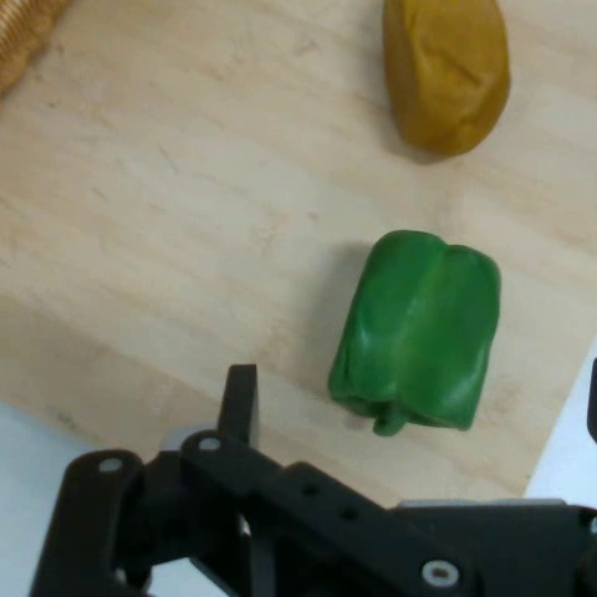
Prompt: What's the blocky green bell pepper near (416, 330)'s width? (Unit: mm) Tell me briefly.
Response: The estimated width of the blocky green bell pepper near (416, 330) is 59 mm.

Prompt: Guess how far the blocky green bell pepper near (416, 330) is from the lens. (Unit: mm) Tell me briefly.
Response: The distance between the lens and the blocky green bell pepper near (416, 330) is 303 mm.

